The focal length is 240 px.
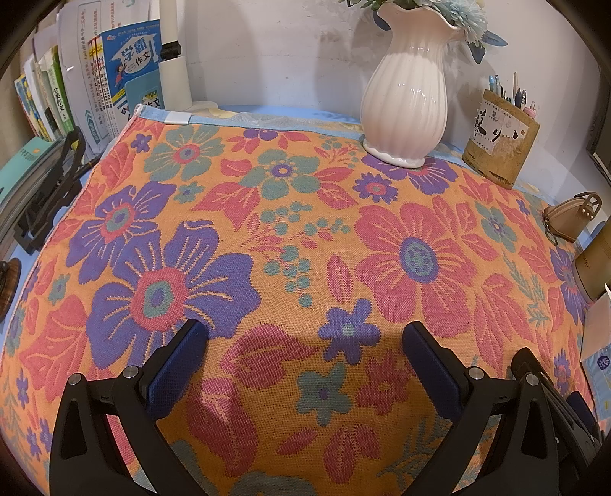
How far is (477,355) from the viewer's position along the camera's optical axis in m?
0.106

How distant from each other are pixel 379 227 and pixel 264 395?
13.2 cm

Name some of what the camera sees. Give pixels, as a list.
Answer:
- pen holder (500, 152)

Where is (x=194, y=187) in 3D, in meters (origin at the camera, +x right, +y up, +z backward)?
(-0.094, 0.057, -0.177)

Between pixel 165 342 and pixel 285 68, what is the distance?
0.396 m

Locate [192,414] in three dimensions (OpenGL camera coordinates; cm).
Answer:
(-5.3, -7.5, -8.2)

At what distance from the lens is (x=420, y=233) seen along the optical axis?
0.536 feet

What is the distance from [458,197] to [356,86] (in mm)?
239

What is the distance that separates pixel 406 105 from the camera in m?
0.167

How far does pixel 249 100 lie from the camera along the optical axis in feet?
1.120

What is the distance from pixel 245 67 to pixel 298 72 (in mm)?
93

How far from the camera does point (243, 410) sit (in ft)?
0.287

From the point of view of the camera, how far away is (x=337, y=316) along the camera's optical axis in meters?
0.121

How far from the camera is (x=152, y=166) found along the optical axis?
0.196 m

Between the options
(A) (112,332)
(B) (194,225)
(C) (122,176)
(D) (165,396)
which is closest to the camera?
(D) (165,396)

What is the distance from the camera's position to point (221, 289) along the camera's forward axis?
0.409 ft

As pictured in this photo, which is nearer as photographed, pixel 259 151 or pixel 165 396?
pixel 165 396

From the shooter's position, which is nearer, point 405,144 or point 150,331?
point 150,331
